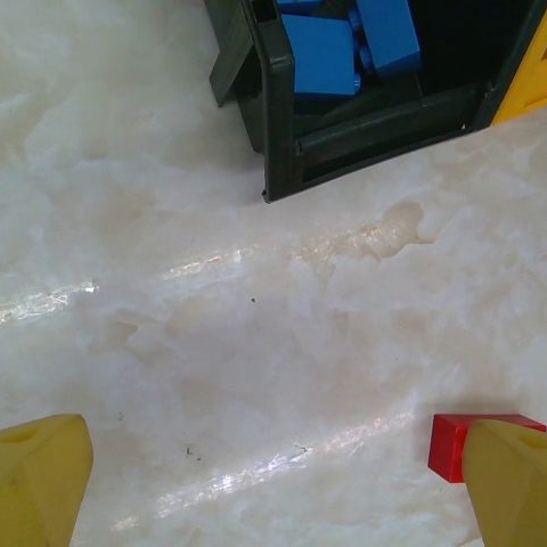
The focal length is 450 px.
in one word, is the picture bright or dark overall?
bright
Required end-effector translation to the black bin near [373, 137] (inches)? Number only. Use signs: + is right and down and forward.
1.6, -1.6, 5.2
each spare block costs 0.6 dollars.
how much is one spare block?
one spare block costs 0.6 dollars.
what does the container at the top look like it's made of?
hard plastic
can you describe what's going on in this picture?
the camera looks down on a pale, marbled surface with shiny streaks of reflected light. a black bin holding blue blocks sits at the top with something yellow beside it, and a red block is at the lower right. two yellow gripper fingers poke in from the bottom corners.
